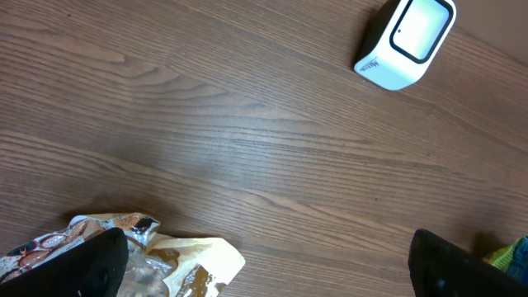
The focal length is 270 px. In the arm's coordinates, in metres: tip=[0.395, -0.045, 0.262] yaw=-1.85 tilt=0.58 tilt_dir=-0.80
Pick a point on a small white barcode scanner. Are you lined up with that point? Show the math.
Small white barcode scanner: at (409, 27)
Spot straight below the gripper: (201, 181)
Gap right in the picture ≈ 0.267 m
Gap up in the picture ≈ 0.212 m
Picture right, in the arm's axes = (cos(yaw), sin(yaw)) = (cos(-1.85), sin(-1.85)) = (-0.276, -0.961)
Picture up, in the arm's axes = (-sin(yaw), cos(yaw)) = (0.961, -0.276)
Move = gap right × picture right + gap up × picture up = 0.267 × (-0.276, -0.961) + 0.212 × (0.961, -0.276) = (0.130, -0.315) m
New position = tip + move = (0.395, -0.045) + (0.130, -0.315) = (0.525, -0.360) m
Distance to move = √(0.130² + (-0.315)²) = 0.341 m
Lined up (within 0.02 m)? 0.341 ≥ 0.02, so no
